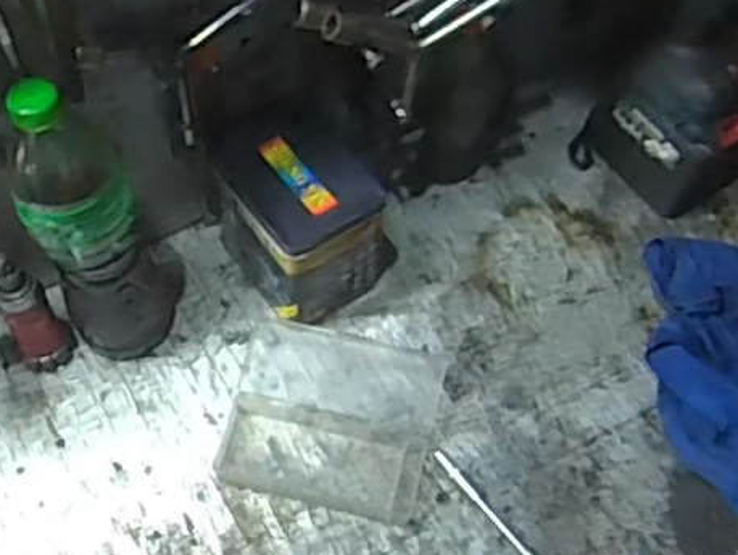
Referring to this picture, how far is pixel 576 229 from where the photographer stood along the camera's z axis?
86.9 centimetres

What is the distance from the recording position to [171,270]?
0.811 m

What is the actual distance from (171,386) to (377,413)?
0.176 m

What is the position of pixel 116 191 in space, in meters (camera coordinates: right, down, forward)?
(-0.172, -0.056, 0.617)

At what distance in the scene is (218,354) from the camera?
774mm

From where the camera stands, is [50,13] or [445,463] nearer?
[50,13]

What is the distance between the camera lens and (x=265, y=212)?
2.309 feet

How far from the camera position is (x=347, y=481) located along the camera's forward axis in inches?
28.25

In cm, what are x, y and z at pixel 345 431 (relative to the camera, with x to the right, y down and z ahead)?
(-2.0, 12.8, 73.8)

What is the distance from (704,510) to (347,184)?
382mm

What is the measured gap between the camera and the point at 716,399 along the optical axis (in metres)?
0.764

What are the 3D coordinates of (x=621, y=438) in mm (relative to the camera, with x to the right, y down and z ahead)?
(205, 135, 758)

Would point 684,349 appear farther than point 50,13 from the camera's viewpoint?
Yes

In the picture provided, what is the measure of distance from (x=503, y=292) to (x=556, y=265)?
5.9 cm

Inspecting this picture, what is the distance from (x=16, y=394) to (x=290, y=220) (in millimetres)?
278

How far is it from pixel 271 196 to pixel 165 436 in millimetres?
214

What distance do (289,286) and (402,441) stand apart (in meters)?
0.155

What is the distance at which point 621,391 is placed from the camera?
0.780 meters

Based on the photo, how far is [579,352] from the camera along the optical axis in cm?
79.9

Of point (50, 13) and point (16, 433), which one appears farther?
point (16, 433)

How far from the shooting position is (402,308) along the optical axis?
0.809 meters
